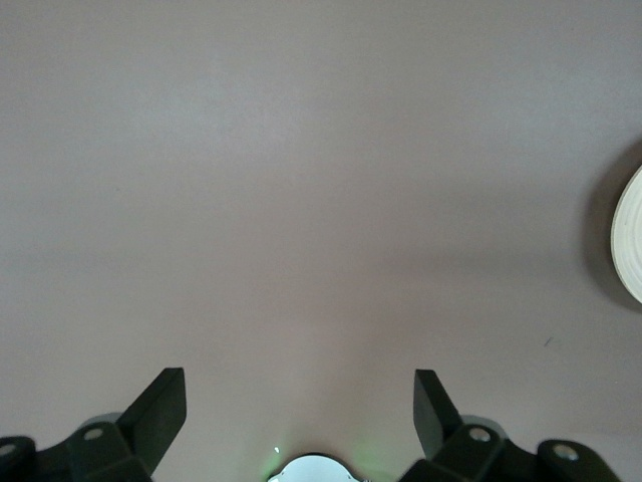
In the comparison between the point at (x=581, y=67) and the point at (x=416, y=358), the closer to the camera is the point at (x=581, y=67).
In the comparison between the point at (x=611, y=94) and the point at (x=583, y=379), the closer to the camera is the point at (x=611, y=94).
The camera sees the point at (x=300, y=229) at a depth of 627 mm.
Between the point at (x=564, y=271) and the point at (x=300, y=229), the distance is 425 mm.
